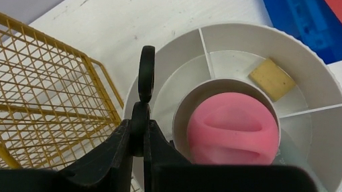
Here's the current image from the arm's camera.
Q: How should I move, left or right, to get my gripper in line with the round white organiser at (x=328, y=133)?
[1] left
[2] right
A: [2] right
